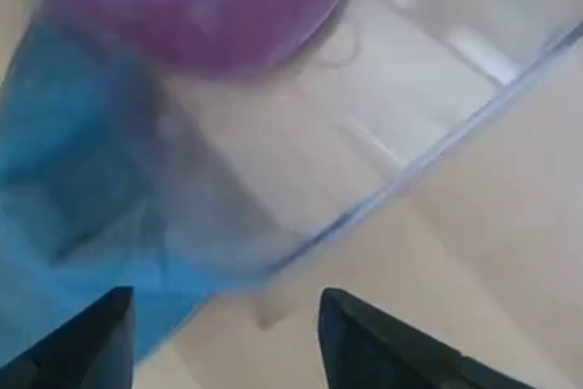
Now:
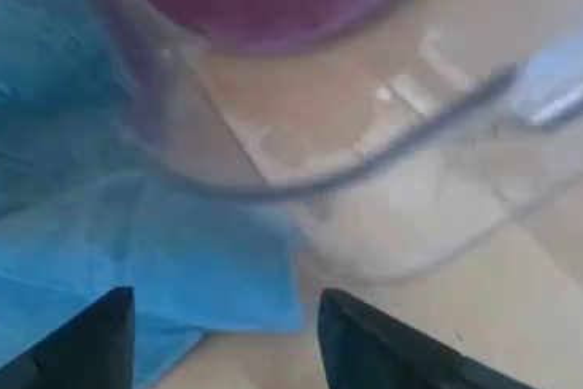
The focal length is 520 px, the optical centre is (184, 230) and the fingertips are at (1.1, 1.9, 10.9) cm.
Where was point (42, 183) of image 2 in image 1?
[92, 209]
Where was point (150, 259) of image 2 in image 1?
[182, 263]
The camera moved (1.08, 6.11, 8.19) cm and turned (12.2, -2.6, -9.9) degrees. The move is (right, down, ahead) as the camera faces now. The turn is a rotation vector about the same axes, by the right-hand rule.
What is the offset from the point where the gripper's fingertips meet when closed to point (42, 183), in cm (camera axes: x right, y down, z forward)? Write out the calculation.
Same point in image 1: (92, 209)
Lens distortion: small
Corrected for the turn = (92, 209) rotated by (-12.2, 2.6, 9.9) degrees = (111, 306)
Shift in y = 306 − 183 = 123 px
Pixels from centre = 306 − 230 = 76 px
Depth = (focal length × move down − pixels from centre × move ahead) / shift = (520 × 6.11 − 76 × 8.19) / 123 = (3177.2 − 622.44) / 123 = 2554.76 / 123 = 20.8 cm
Right of the camera = (x − centre x) × depth / focal length = (42 − 184) × 20.8 / 520 = -5.7 cm
Down from the camera = (y − centre y) × depth / focal length = (183 − 230) × 20.8 / 520 = -1.9 cm
From the fingertips = (right, down, depth) − fingertips = (-5.7, -1.9, 20.8) − (1.1, 1.9, 10.9) = (-6.8, -3.8, 9.9) cm
Between the fingers? no
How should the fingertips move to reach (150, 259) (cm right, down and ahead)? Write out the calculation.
Same point in image 1: (182, 263)
Lens distortion: small
Corrected for the turn = (182, 263) rotated by (-12.2, 2.6, 9.9) degrees = (190, 378)
Shift in y = 378 − 259 = 119 px
Pixels from centre = 378 − 230 = 148 px
Depth = (focal length × move down − pixels from centre × move ahead) / shift = (520 × 6.11 − 148 × 8.19) / 119 = (3177.2 − 1212.12) / 119 = 1965.08 / 119 = 16.5 cm
Right of the camera = (x − centre x) × depth / focal length = (150 − 184) × 16.5 / 520 = -1.1 cm
Down from the camera = (y − centre y) × depth / focal length = (259 − 230) × 16.5 / 520 = 0.9 cm
From the fingertips = (right, down, depth) − fingertips = (-1.1, 0.9, 16.5) − (1.1, 1.9, 10.9) = (-2.2, -1.0, 5.6) cm
Between the fingers? no
